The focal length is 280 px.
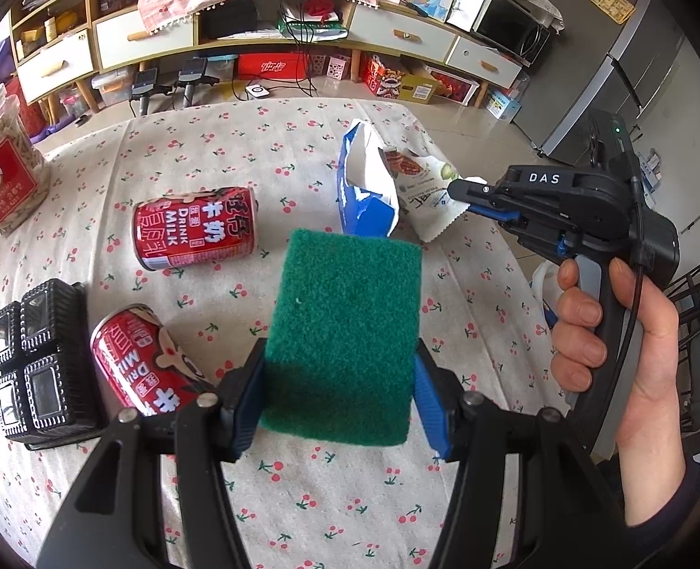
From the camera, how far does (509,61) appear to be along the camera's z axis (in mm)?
884

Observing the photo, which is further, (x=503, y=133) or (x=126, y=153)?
(x=503, y=133)

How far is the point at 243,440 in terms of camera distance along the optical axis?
0.068 meters

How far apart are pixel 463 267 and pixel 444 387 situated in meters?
0.180

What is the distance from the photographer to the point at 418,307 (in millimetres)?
109

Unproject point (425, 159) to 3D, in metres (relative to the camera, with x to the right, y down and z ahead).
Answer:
(0.074, -0.119, 0.245)

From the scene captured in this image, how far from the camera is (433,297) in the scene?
219 millimetres

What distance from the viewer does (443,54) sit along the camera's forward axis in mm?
860

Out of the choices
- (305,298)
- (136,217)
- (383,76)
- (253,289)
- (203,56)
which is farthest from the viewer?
(383,76)

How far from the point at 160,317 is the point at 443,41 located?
51.86 inches

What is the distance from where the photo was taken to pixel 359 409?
0.312 feet

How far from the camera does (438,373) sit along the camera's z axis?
9.1cm

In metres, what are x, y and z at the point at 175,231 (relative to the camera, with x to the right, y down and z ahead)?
(-0.104, -0.031, 0.143)

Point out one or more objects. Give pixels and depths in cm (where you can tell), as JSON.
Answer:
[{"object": "cherry-print tablecloth", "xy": [442, 490], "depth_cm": 15.3}, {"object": "blue bag", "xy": [366, 201], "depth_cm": 16.7}, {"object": "red label", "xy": [7, 169]}, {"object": "black sectioned tray", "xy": [34, 366]}, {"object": "wrapper", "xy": [415, 178], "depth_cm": 24.0}]

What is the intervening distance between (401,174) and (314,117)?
0.437 ft

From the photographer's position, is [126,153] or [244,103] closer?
[126,153]

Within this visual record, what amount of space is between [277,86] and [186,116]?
2.631ft

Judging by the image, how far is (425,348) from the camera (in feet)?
0.353
